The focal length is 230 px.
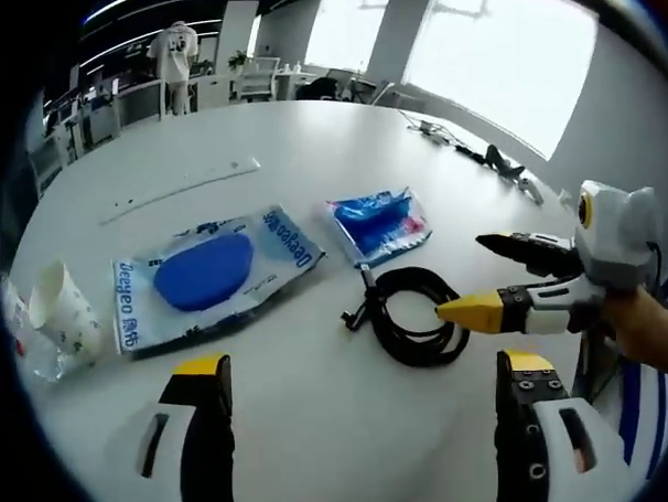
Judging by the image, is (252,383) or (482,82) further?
(482,82)

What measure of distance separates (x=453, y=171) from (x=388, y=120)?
0.42 metres

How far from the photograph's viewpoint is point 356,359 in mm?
176

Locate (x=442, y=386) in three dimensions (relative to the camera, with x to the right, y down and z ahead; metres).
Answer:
(0.092, 0.119, 0.163)

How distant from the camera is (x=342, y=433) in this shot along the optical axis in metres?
0.13

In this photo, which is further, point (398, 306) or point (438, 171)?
point (438, 171)

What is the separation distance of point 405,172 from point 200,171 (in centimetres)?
39.4

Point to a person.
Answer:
(181, 52)

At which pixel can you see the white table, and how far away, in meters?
(311, 141), 0.484 meters

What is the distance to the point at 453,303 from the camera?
14.2 centimetres

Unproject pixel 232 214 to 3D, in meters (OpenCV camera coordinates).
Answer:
(-0.130, -0.046, 0.274)

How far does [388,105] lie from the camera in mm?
1780

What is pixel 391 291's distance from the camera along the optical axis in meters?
0.23

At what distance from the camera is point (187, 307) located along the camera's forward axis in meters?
0.17

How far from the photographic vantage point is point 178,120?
56.2 cm

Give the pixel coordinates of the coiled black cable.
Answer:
[409, 329]

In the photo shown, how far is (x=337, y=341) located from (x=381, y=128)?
2.343 feet

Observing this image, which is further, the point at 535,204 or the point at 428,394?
the point at 535,204

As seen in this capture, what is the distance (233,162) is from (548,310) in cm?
46.4

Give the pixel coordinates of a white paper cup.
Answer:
(67, 317)

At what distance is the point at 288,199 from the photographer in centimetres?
31.4
